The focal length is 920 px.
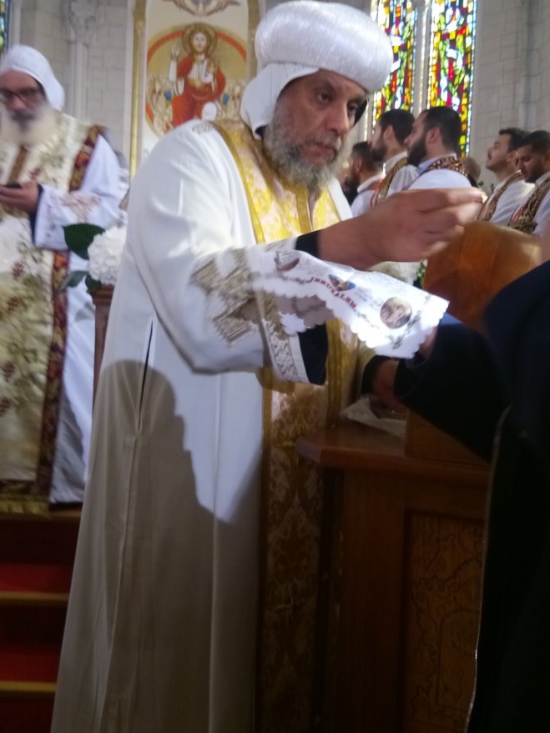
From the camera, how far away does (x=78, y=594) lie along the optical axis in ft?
6.93

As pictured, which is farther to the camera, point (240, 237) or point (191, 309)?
point (240, 237)

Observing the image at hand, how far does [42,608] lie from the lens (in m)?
3.60

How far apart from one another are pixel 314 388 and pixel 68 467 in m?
2.29

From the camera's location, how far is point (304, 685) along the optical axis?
2.12 metres

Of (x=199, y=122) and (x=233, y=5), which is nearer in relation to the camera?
(x=199, y=122)

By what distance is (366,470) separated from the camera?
5.56 feet

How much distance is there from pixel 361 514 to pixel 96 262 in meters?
2.28

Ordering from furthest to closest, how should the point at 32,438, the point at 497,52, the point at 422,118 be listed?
the point at 497,52
the point at 422,118
the point at 32,438

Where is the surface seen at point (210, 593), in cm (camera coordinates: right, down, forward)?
(-14, 49, 200)

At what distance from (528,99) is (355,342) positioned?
10595mm

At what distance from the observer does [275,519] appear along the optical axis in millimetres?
2065

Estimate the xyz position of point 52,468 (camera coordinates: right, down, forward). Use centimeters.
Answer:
(-100, 46, 417)

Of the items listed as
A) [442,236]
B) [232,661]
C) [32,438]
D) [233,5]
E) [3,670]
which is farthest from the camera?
[233,5]

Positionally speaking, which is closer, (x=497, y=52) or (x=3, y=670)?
(x=3, y=670)

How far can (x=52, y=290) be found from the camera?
168 inches

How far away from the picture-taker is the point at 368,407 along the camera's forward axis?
222cm

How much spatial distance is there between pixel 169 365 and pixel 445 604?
2.52 ft

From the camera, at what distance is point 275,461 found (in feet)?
6.83

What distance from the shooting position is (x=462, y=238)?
1717 millimetres

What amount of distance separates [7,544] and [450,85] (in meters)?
11.2

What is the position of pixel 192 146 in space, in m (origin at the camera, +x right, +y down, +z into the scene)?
(-0.19, -0.50, 2.10)

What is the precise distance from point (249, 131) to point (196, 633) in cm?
119
